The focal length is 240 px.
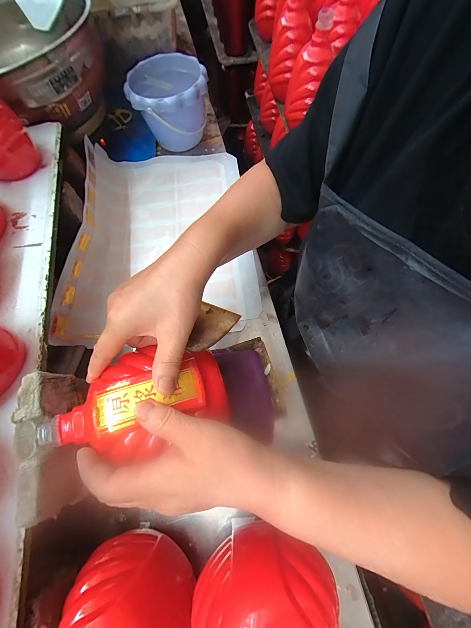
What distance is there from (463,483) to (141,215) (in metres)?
0.592

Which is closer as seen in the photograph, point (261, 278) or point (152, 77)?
point (261, 278)

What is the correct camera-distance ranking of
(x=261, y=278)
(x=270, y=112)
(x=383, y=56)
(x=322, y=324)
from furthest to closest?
(x=270, y=112), (x=261, y=278), (x=322, y=324), (x=383, y=56)

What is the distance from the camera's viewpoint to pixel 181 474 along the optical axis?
17.4 cm

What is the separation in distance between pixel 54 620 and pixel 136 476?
0.553 feet

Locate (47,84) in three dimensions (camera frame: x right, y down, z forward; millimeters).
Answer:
(-287, -350, 365)

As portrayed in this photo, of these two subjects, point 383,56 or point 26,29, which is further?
point 26,29

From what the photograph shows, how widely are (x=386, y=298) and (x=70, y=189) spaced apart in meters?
0.463

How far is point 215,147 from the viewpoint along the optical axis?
557mm

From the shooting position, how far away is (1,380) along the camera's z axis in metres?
0.239

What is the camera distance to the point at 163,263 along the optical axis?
0.706 feet

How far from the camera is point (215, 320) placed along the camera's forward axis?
243 millimetres

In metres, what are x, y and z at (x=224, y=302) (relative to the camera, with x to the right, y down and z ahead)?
(-0.019, -0.020, 0.406)

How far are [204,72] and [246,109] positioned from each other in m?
0.807

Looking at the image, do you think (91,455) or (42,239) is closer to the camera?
(91,455)

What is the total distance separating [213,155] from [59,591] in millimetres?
708

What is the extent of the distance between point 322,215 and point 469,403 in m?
0.189

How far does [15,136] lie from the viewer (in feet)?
1.030

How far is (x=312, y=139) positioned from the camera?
0.788ft

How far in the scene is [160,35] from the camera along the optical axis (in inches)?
26.61

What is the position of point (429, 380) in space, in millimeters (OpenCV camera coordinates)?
(155, 53, 191)

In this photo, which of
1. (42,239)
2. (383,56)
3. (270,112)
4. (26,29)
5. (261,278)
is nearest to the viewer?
(383,56)

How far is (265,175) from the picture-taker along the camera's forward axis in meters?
0.299
